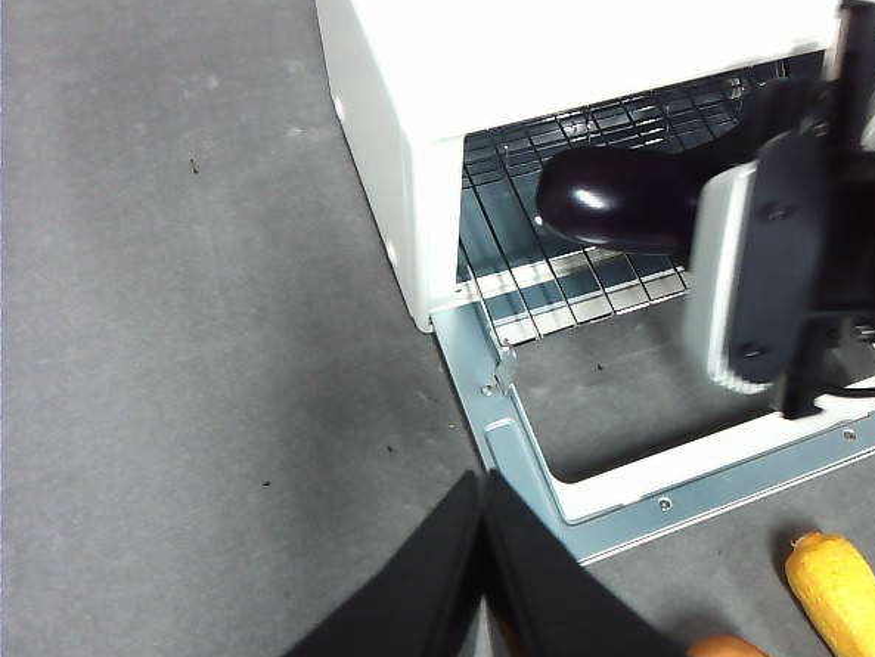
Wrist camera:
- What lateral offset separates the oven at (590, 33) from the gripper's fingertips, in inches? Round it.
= right by 2
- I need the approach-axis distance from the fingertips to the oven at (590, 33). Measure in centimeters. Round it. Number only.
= 21
